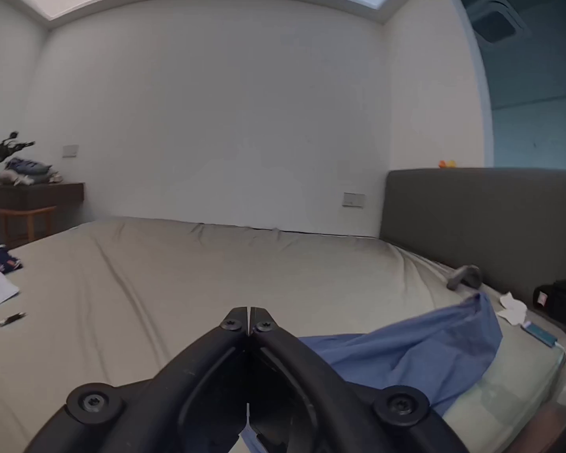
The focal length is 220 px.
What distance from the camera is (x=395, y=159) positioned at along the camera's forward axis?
1496 mm

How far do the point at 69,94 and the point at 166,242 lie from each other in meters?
1.58

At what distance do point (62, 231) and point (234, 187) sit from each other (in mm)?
1485

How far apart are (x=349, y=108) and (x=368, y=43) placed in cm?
66.7

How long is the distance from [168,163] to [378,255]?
1.37 metres

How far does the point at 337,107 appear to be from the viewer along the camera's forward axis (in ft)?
4.62

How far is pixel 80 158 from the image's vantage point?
3.711ft

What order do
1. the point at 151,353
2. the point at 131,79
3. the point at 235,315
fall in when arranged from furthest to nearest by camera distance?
the point at 131,79 → the point at 151,353 → the point at 235,315

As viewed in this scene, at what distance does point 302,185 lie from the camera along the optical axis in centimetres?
147.3

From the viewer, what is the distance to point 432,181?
1074 millimetres

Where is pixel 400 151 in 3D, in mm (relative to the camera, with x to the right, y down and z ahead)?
(858, -515, 1431)

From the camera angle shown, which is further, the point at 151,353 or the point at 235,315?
the point at 151,353

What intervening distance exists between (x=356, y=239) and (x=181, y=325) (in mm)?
1292

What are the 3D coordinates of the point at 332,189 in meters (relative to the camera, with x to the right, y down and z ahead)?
(0.341, -0.250, 1.516)

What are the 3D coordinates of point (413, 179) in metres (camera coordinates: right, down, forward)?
(0.818, -0.275, 1.237)

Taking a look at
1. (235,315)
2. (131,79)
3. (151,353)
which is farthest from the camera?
(131,79)

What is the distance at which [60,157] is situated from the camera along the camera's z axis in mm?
1081

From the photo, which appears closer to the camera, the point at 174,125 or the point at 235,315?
the point at 235,315

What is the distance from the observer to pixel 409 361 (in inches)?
14.11

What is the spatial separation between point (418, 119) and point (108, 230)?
197.6 centimetres

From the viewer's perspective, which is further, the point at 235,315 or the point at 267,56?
the point at 267,56

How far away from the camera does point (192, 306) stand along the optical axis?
49.8 cm

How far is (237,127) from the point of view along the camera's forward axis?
4.337ft
